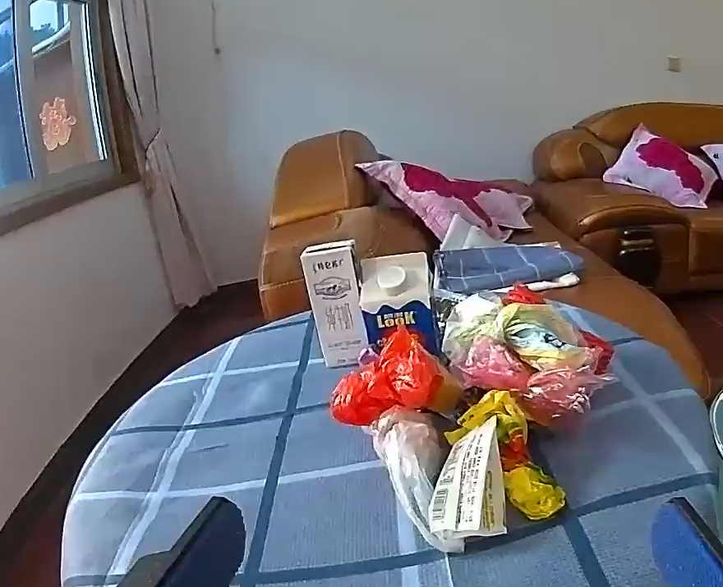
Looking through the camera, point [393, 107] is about 2.58m away.
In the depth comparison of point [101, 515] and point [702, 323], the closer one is point [101, 515].
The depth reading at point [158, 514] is 0.36m.
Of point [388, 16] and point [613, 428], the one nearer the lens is point [613, 428].
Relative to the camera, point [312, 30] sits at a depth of 2.47m.
